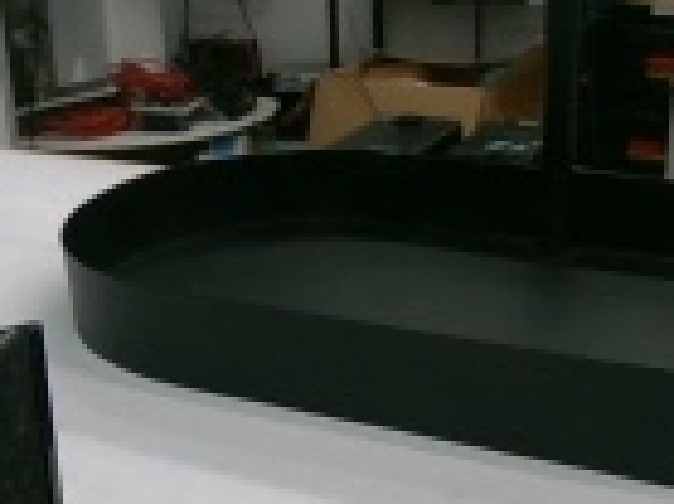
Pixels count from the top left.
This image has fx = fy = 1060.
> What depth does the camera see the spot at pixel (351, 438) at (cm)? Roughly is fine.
27 cm
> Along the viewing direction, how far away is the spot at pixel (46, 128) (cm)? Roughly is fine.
260 cm
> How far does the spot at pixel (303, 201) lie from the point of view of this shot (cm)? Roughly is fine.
43 cm
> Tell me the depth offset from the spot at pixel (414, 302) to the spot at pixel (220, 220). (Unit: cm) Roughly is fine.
7 cm
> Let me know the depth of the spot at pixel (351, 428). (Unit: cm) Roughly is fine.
28 cm
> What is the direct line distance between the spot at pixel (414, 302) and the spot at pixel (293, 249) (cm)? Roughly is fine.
7 cm
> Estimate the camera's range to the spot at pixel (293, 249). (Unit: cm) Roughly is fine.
41 cm
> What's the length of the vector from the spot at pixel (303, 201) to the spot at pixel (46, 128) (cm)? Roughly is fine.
229 cm
